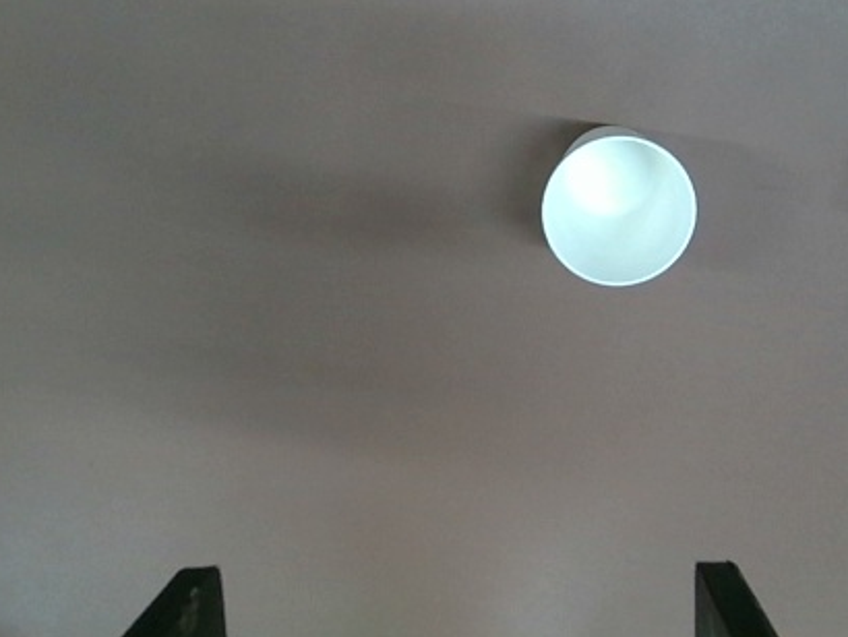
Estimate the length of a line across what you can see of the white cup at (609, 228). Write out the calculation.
True span: about 8.0 cm
Edges: (585, 277), (652, 144)
Span in pixels = sqrt((652 - 585)^2 + (277 - 144)^2) = 149 px
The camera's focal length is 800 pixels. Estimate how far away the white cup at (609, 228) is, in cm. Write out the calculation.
Depth = focal length * true span / span in pixels = 800 * 8.0 / 149 = 43.0 cm
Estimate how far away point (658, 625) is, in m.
0.596
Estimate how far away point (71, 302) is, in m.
0.524
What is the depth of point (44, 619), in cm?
63.3
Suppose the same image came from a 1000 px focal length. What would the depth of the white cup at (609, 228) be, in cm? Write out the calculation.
Depth = focal length * true span / span in pixels = 1000 * 8.0 / 149 = 53.7 cm
